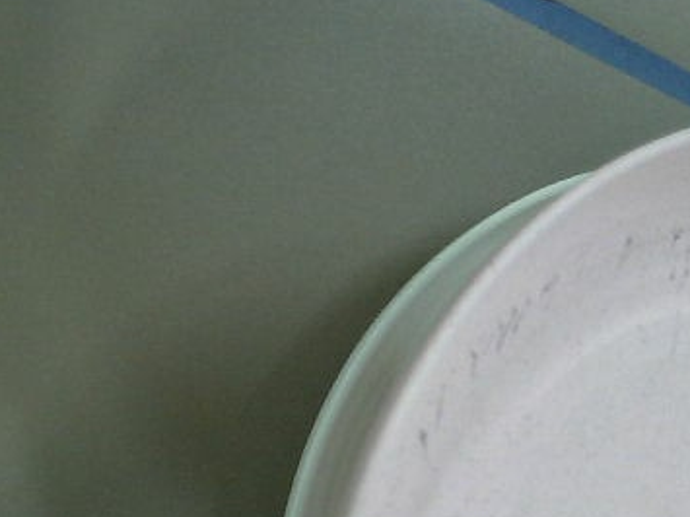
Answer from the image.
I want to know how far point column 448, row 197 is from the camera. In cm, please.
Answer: 25.6 centimetres
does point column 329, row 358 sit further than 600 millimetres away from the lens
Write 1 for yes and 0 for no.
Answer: 0
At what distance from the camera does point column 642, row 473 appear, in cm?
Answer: 21.9 centimetres
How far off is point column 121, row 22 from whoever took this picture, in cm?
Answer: 22.0 centimetres
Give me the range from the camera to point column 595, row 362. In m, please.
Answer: 0.215 metres
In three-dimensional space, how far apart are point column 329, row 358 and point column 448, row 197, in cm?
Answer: 5.6 centimetres
